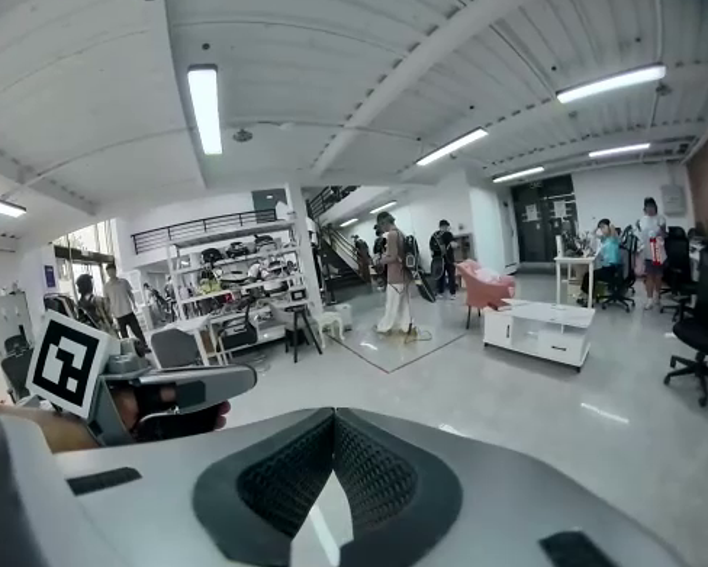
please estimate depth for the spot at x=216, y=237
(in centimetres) 286.6 cm.
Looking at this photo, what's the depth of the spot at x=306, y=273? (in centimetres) 371.3 cm.
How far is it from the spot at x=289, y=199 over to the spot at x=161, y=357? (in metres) 3.075 m.
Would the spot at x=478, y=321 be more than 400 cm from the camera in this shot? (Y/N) N.
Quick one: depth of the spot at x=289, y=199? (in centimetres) 365.0 cm.
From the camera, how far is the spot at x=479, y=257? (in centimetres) 485.9 cm.
